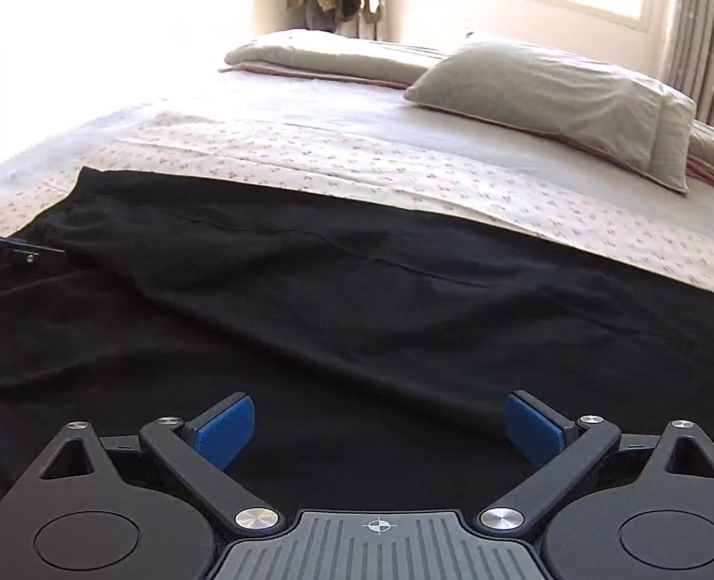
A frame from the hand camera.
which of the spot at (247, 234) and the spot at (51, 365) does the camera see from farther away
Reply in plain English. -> I'd go with the spot at (247, 234).
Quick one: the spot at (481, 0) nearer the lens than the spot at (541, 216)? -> no
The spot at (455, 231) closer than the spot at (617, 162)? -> yes
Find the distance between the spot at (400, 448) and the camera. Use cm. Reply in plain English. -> That's 23.3 cm.
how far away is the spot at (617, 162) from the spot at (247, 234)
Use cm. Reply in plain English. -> I get 71.3 cm.
